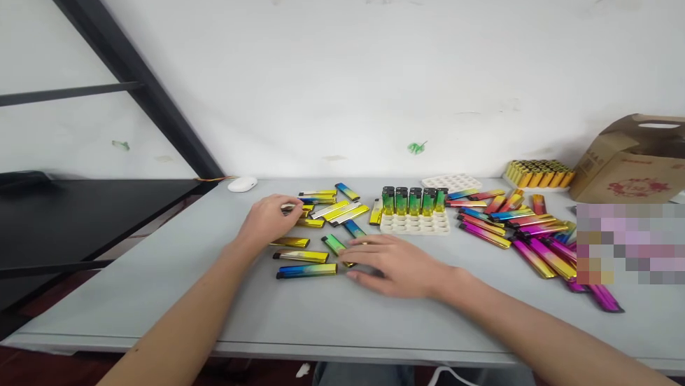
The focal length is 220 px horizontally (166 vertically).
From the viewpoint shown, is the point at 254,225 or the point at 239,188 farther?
the point at 239,188

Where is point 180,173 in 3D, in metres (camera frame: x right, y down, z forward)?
(-0.414, -0.074, 0.678)

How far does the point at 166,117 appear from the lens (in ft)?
1.65

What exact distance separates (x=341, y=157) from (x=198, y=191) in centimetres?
36.1

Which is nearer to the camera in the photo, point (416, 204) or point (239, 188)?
point (416, 204)

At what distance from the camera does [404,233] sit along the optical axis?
376 millimetres

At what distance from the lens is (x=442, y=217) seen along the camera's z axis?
38.7 centimetres

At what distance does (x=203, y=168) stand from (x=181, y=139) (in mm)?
96

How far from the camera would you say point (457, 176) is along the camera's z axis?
19.51 inches

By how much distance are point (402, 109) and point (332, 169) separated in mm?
260

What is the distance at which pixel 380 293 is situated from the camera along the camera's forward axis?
0.29 meters

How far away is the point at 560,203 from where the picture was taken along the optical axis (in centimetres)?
38.1

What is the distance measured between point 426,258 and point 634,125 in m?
0.47

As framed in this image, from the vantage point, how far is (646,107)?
12.76 inches

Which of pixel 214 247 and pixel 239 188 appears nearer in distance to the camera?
pixel 214 247

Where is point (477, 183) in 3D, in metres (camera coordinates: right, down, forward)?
(0.307, -0.027, 0.458)

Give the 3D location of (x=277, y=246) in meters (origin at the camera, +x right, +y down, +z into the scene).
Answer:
(-0.100, 0.112, 0.408)

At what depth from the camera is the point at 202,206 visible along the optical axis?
0.53 m

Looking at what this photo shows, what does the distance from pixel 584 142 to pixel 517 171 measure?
0.560 ft

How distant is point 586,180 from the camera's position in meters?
0.35

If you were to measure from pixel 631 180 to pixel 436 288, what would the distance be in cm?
43.4
